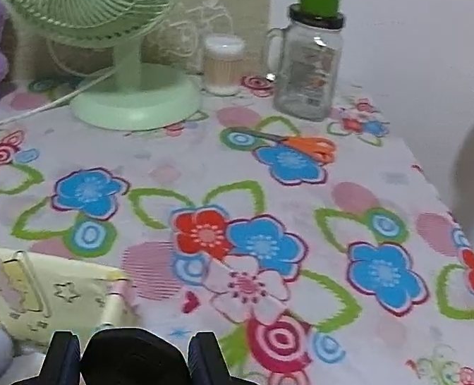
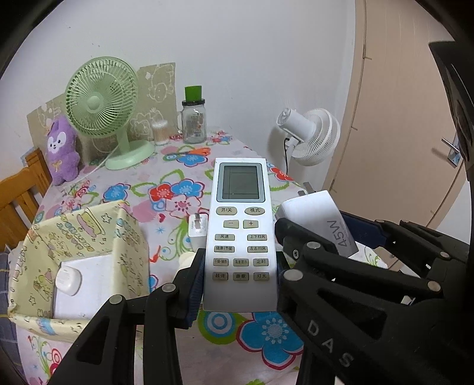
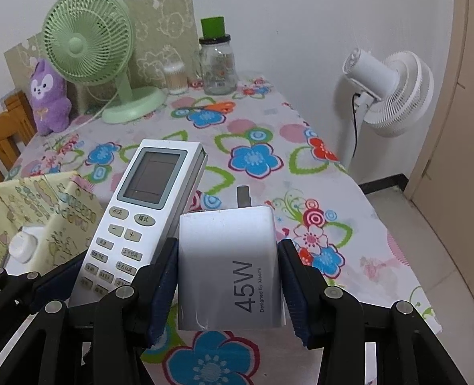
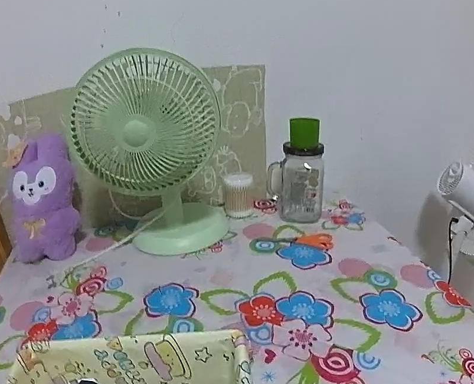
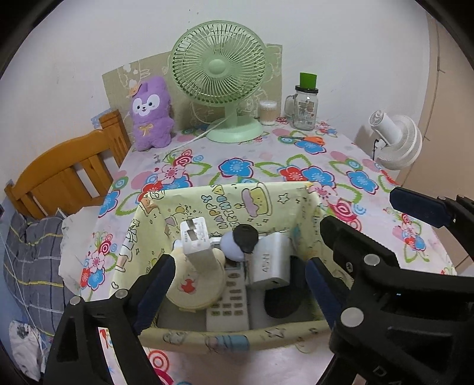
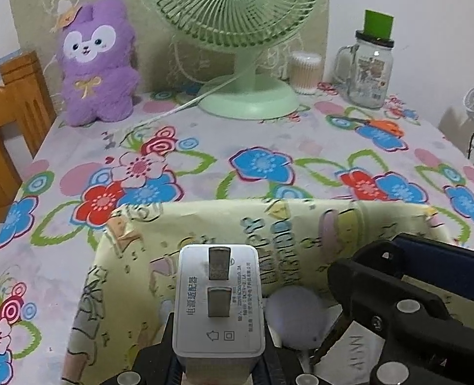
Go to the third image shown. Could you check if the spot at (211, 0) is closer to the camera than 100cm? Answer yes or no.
Yes.

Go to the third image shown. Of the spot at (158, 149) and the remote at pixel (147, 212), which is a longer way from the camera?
The spot at (158, 149).

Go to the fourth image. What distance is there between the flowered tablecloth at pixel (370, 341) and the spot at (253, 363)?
13.9cm.

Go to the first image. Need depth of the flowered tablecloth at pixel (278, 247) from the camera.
37.7cm.

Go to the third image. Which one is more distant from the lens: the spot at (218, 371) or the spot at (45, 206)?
The spot at (45, 206).

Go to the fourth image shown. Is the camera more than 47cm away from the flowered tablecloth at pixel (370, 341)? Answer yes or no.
No.

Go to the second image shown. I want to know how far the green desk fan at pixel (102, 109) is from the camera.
28.7cm.

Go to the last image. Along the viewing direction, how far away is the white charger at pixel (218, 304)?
8.1cm.

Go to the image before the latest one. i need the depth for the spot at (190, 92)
34.8cm.

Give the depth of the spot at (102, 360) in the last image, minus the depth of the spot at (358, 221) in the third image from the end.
-55.4cm.

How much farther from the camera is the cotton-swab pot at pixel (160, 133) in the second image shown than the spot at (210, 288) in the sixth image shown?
44.9cm.

